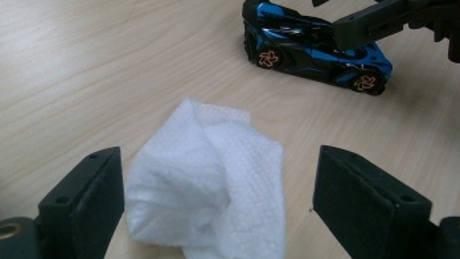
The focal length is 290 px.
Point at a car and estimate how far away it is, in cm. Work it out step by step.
Pixel: (290, 44)
Edges: (244, 22), (384, 84)
Size in pixels = √((384 - 244)² + (84 - 22)²) = 153 px
Real size ≈ 13.5 cm
Distance = focal length · real size / size in pixels = 290 · 13.5 / 153 = 25.6 cm
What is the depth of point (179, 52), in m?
0.249
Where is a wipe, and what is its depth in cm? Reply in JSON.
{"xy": [204, 186], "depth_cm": 12.5}
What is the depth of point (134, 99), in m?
0.209
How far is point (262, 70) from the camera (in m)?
0.254
